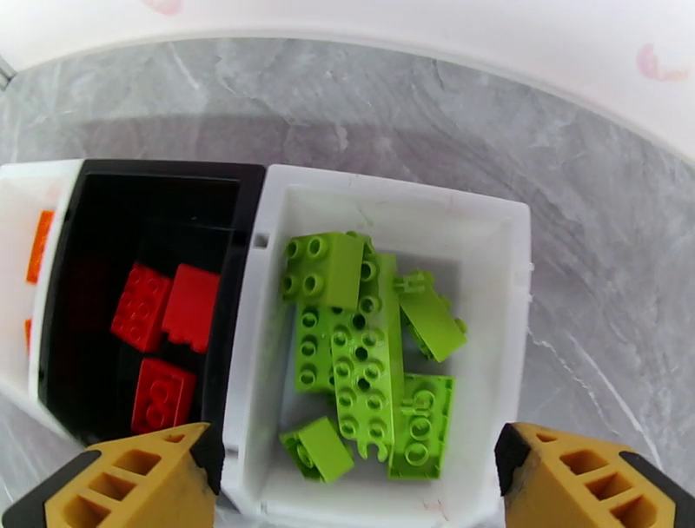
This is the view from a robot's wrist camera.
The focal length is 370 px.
estimated depth of pixel 293,175 = 0.154 metres
estimated depth of pixel 185,155 = 0.242 metres
estimated depth of pixel 629,249 = 0.231 metres
estimated depth of pixel 86,71 = 0.269 metres
